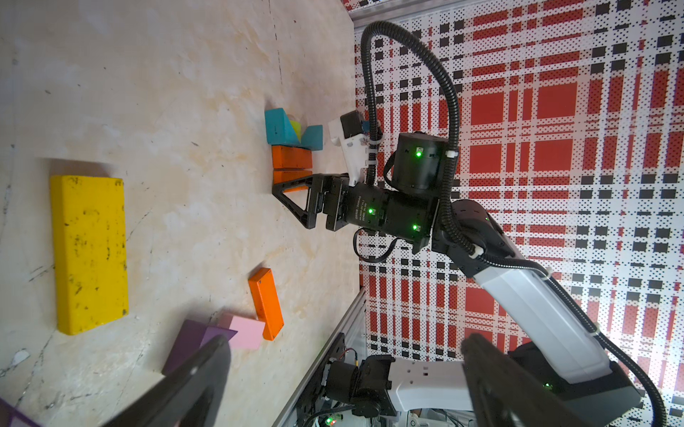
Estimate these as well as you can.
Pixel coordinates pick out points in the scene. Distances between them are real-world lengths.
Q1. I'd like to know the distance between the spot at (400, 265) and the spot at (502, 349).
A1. Approx. 33.0 centimetres

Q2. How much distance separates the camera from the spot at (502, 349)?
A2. Approx. 64.2 centimetres

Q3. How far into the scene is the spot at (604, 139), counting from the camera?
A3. Approx. 51.8 centimetres

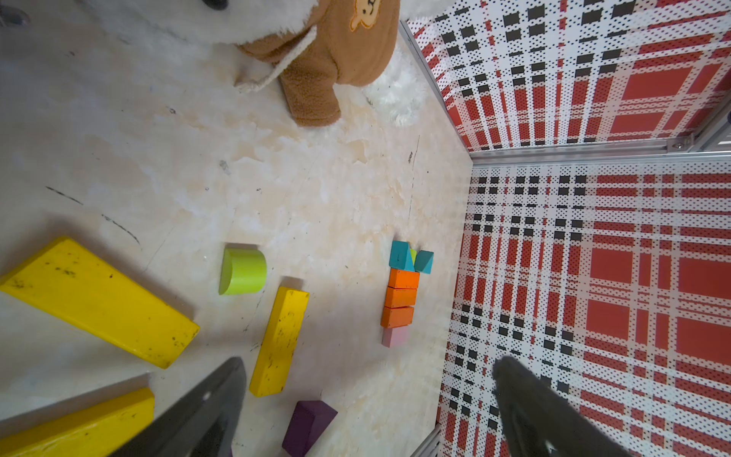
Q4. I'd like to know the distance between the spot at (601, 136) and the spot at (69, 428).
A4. Approx. 88.1 centimetres

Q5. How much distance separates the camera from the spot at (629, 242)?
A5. Approx. 57.8 centimetres

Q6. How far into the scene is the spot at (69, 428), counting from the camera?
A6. Approx. 13.6 centimetres

